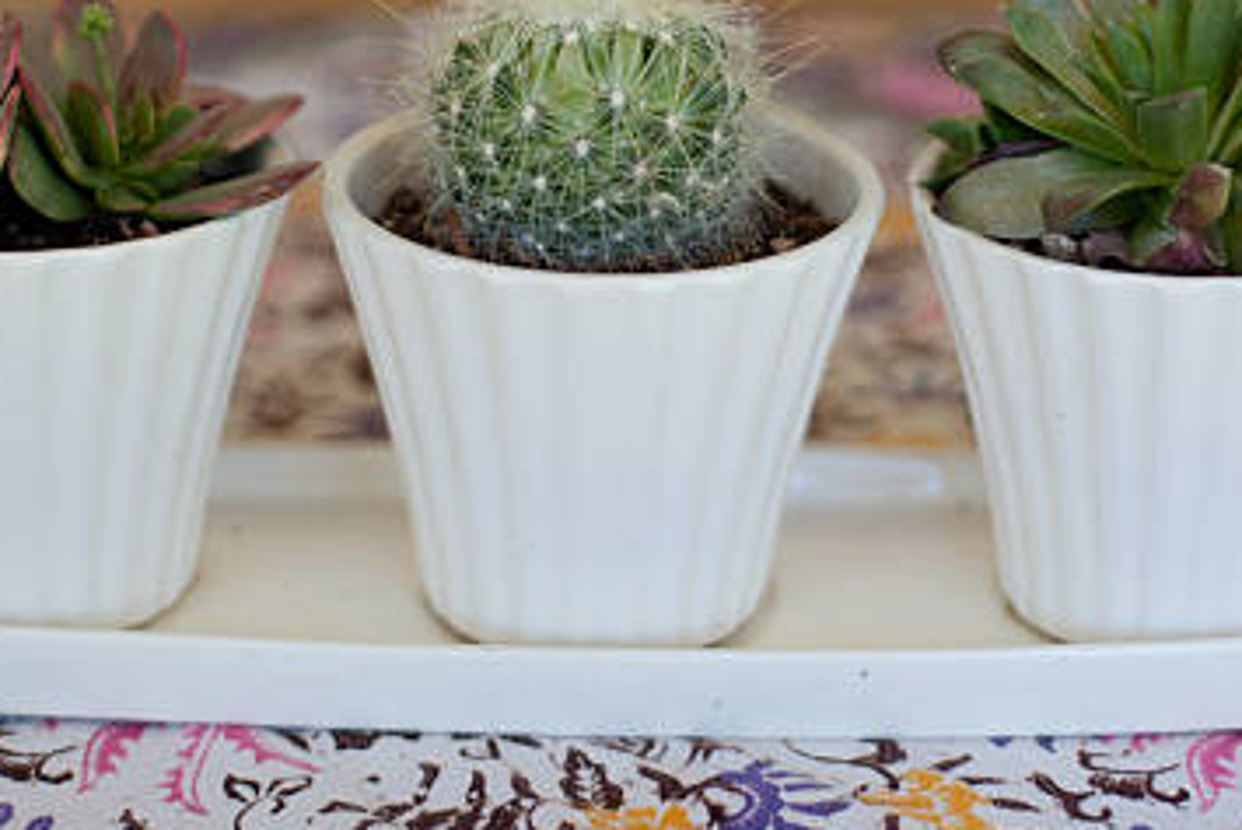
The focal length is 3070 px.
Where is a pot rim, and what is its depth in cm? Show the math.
Position in the image: (596, 281)
Opposite edges: (323, 211), (876, 211)
Size in pixels = 876 − 323 = 553 px
Physical size ≈ 8.4 cm
Depth = focal length × physical size / size in pixels = 3070 × 8.4 / 553 = 46.6 cm
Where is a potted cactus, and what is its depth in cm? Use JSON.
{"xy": [593, 281], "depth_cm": 44.0}
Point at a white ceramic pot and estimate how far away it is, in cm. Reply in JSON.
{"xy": [19, 407], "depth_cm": 45.9}
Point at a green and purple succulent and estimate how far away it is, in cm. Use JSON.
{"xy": [5, 131], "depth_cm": 45.4}
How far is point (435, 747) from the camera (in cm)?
46.5
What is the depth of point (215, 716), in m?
0.468
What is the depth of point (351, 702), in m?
0.466
